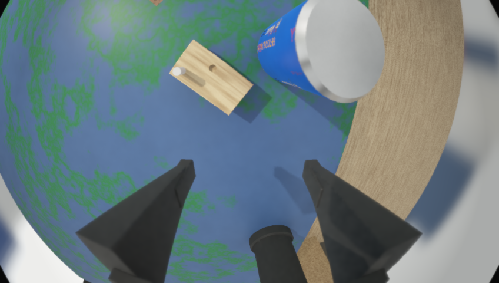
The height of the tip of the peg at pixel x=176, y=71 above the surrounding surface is 2.1 cm.
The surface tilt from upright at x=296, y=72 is 0 deg.
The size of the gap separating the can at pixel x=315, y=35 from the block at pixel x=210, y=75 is 2.1 cm.
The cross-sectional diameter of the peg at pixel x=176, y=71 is 0.7 cm.
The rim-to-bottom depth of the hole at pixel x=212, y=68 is 0.3 cm.
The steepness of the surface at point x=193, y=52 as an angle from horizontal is 0 deg.
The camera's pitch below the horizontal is 63 deg.
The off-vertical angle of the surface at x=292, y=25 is 0 deg.
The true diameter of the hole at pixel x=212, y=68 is 0.7 cm.
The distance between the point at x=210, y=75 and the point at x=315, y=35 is 10.4 cm.
